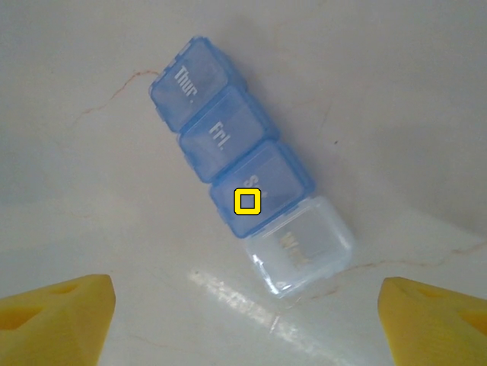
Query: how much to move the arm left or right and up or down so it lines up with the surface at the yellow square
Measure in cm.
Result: 0.1 cm to the right and 0.9 cm up
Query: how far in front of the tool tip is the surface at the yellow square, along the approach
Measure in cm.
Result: 4.0 cm
